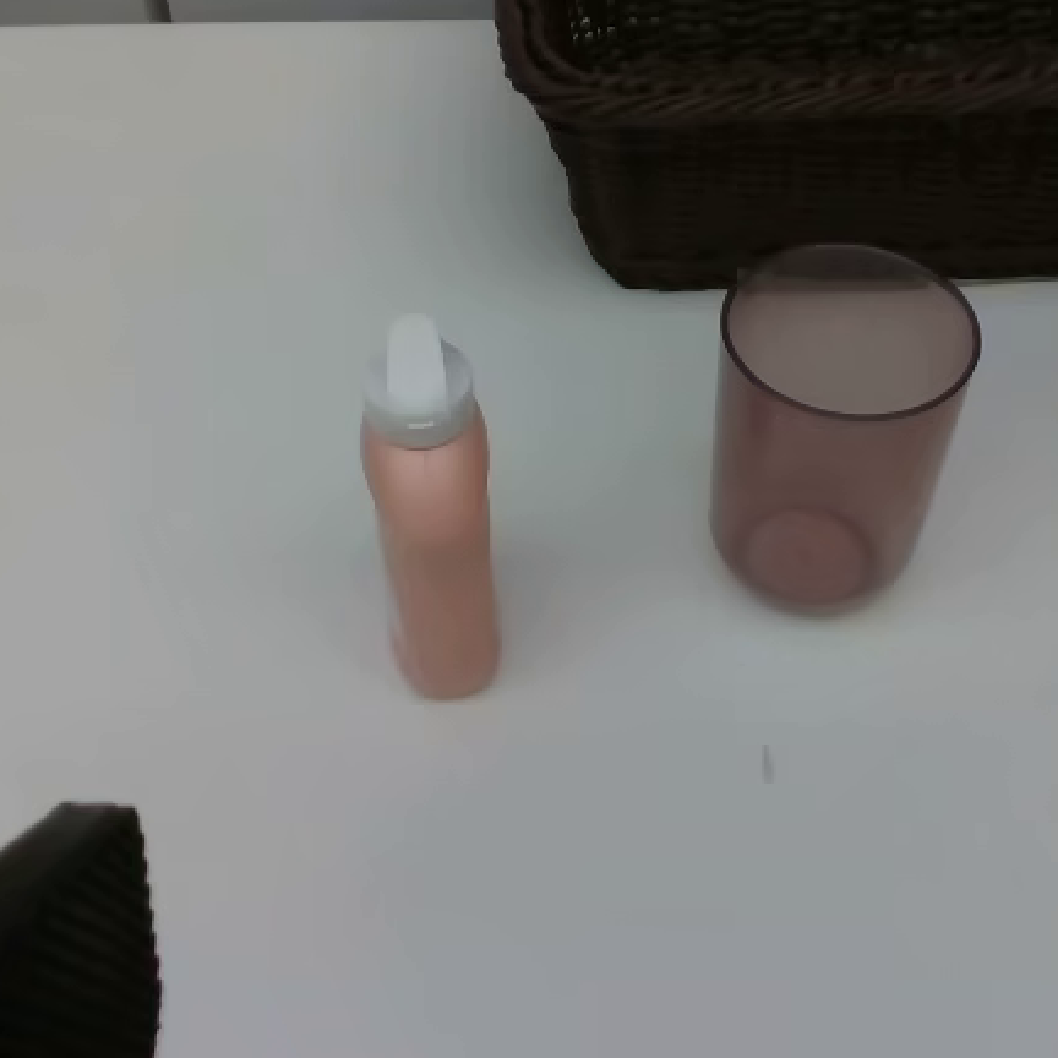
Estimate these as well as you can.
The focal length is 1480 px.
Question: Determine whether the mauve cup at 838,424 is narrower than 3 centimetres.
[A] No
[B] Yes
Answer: [A]

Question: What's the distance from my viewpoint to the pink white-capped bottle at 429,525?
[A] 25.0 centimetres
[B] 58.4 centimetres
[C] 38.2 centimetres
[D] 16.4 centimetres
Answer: [C]

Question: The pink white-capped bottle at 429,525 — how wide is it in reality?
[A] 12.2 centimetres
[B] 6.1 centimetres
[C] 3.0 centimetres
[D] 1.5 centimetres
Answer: [C]

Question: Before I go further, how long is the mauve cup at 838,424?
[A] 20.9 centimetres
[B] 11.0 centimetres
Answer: [B]

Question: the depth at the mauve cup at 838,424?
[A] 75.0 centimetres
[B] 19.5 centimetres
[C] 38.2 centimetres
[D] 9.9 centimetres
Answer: [C]

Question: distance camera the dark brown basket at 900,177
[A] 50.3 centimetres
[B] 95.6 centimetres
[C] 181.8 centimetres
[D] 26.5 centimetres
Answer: [A]

